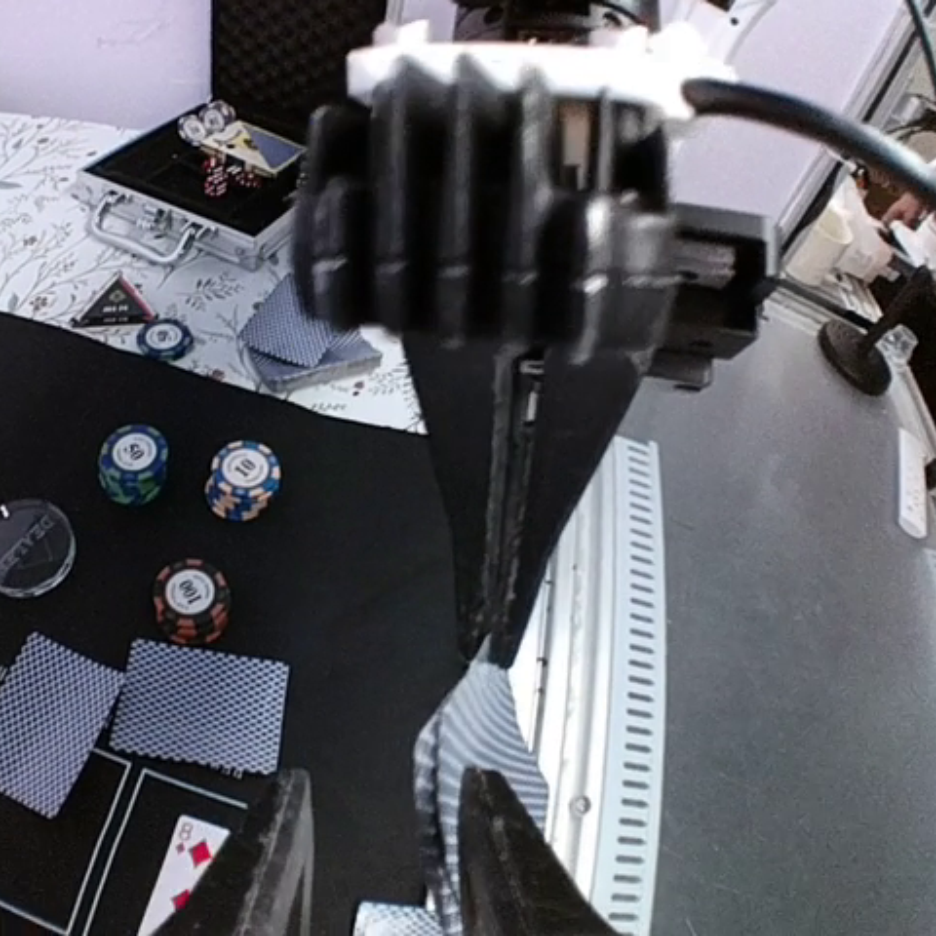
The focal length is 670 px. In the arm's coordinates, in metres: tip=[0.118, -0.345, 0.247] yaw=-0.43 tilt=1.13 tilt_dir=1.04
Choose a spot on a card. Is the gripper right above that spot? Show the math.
Card: pixel (195, 843)
Spot straight below the gripper: (280, 868)
Error right in the picture ≈ -0.041 m
Error up in the picture ≈ 0.009 m
Picture right, in the arm's axes = (cos(yaw), sin(yaw)) = (cos(-0.43), sin(-0.43)) = (0.909, -0.417)
Picture up, in the arm's axes = (-sin(yaw), cos(yaw)) = (0.417, 0.909)
Move = error right · picture right + error up · picture up = -0.041 · (0.909, -0.417) + 0.009 · (0.417, 0.909) = (-0.034, 0.025) m
Target = tip + move = (0.118, -0.345) + (-0.034, 0.025) = (0.084, -0.320) m
Distance to move = √((-0.034)² + 0.025²) = 0.042 m
Lined up (within 0.02 m)? 0.042 ≥ 0.02, so no
